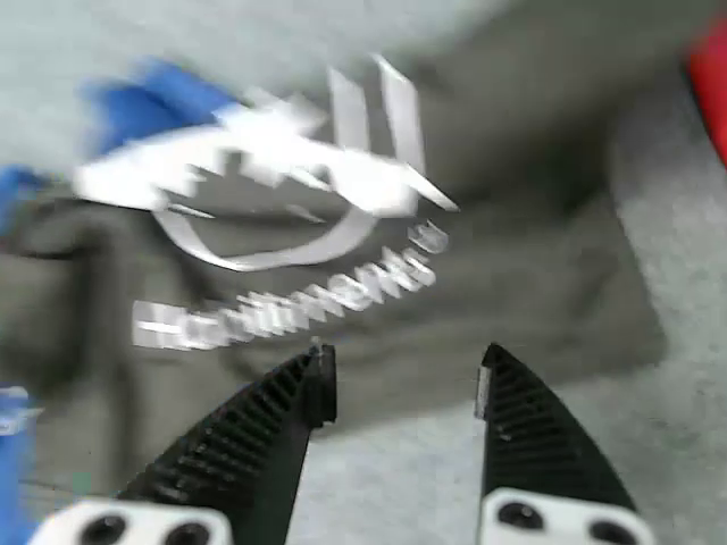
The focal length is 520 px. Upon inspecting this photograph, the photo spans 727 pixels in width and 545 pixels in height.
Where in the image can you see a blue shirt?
(172, 92)

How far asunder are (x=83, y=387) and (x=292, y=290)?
11.6 cm

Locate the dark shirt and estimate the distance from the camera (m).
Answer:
[511, 261], 0.234 m

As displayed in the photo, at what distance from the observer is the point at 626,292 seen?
0.230m

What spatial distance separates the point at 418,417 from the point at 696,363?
12.5 centimetres

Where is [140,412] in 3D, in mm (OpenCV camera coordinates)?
(-103, 71, 255)

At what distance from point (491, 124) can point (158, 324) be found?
0.182 meters

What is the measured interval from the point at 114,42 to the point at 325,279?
15.1cm

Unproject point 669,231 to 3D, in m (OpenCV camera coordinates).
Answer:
(0.140, -0.016, 0.228)

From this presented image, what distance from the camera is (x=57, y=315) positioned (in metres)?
0.251

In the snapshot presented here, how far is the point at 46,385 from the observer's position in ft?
0.838

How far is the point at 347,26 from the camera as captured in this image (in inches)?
9.32

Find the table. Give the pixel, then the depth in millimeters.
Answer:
(682,432), 232 millimeters

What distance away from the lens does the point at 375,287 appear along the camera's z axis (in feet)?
0.789

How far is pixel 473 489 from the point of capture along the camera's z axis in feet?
0.794

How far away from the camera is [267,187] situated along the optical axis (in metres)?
0.243

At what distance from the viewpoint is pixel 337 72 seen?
0.238 metres

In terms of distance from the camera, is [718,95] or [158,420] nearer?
[718,95]
